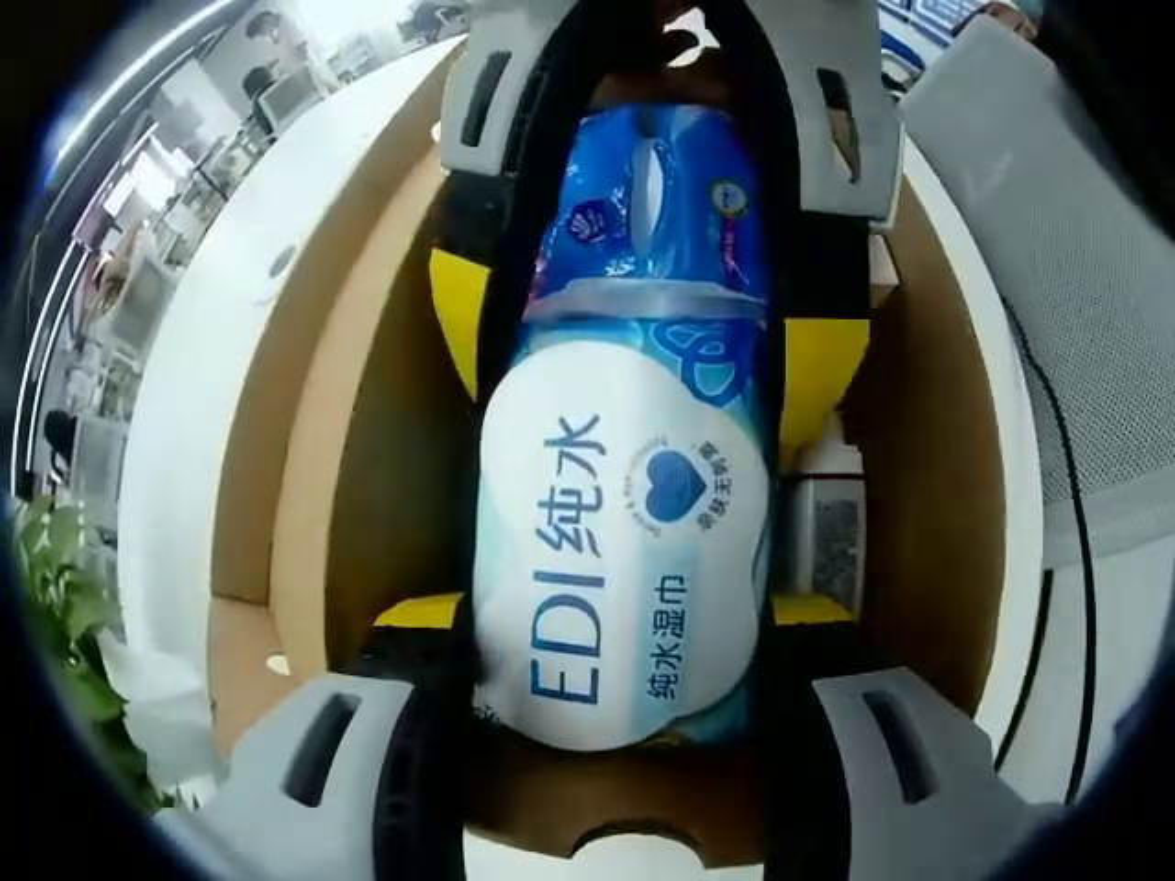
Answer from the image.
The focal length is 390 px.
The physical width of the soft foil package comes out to 7.3 centimeters.
